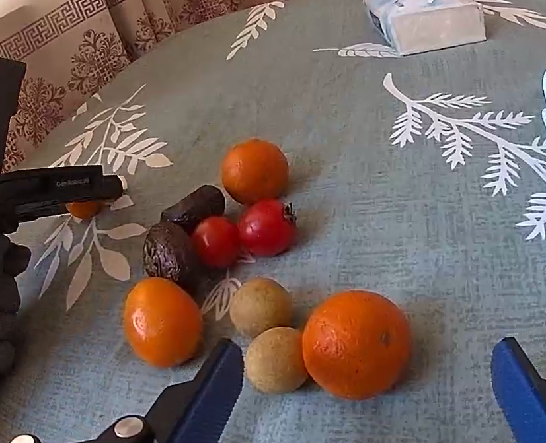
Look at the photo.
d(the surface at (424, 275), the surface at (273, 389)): 8.1cm
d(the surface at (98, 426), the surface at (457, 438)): 15.7cm
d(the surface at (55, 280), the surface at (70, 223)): 6.9cm
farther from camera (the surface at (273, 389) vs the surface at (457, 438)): The surface at (273, 389)
